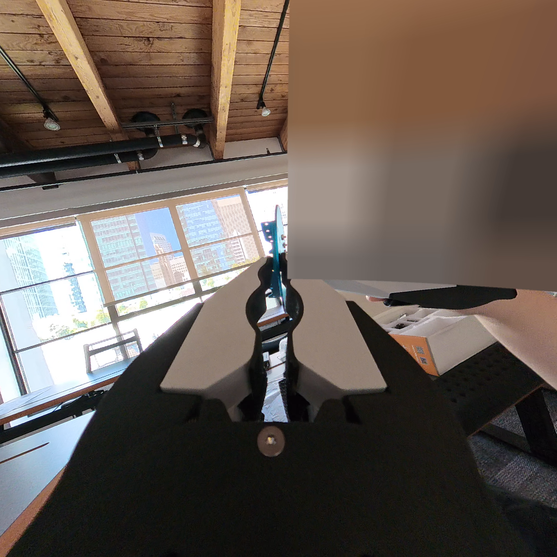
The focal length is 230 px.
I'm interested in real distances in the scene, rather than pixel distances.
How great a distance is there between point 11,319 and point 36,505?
410.0 centimetres

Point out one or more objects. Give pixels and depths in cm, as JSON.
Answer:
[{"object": "blue disc", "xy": [276, 241], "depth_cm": 13.6}]

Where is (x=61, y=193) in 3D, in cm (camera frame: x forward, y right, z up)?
(311.6, -290.0, 113.9)

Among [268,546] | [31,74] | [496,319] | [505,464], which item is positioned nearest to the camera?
[268,546]

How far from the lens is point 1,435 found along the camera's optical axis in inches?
52.13

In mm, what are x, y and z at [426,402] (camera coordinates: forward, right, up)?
(61, 38, -32)

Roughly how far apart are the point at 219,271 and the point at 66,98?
2.595 m

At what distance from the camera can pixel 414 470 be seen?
0.046m

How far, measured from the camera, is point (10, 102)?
228.0 cm

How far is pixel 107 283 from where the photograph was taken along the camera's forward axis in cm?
342.4

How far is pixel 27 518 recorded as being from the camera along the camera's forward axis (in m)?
0.400

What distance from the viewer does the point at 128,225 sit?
11.717ft

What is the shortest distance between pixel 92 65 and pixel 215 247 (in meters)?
2.390

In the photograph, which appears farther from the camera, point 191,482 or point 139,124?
point 139,124

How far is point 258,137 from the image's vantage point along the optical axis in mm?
4004

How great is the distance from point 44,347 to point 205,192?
316.5cm

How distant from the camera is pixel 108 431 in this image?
56 mm

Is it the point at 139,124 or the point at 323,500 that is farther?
the point at 139,124
